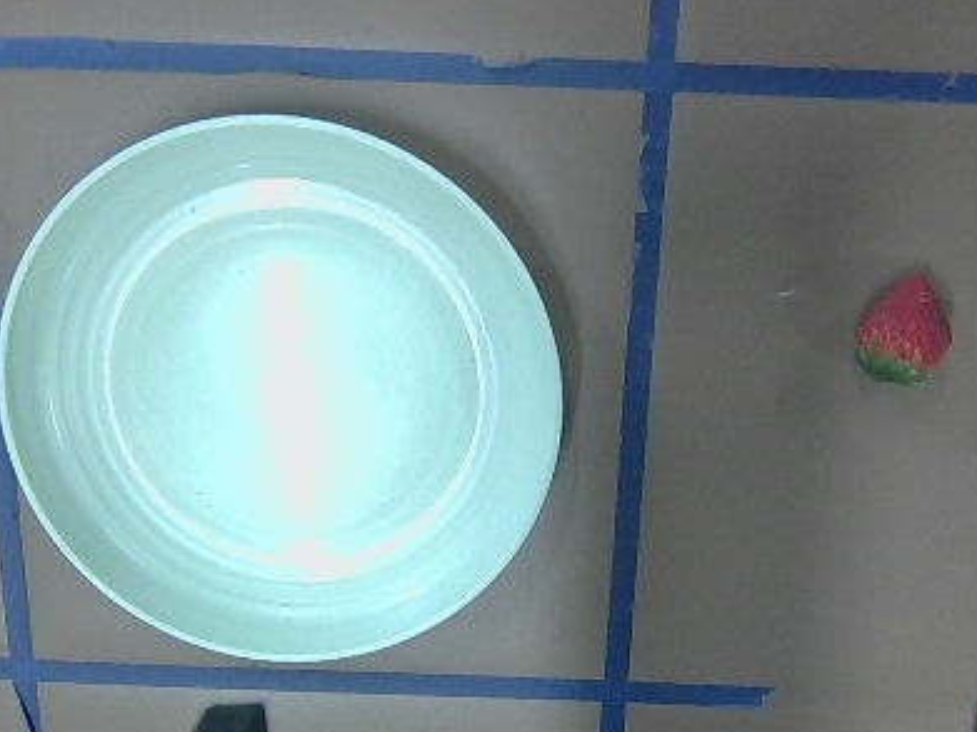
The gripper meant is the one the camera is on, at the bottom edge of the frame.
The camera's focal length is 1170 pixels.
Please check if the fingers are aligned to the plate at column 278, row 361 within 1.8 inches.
no
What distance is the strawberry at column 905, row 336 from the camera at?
~15.6 inches
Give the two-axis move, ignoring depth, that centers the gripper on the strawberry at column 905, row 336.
right by 4.3 inches, then up by 1.0 inches
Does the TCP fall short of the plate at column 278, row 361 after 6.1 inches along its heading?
yes
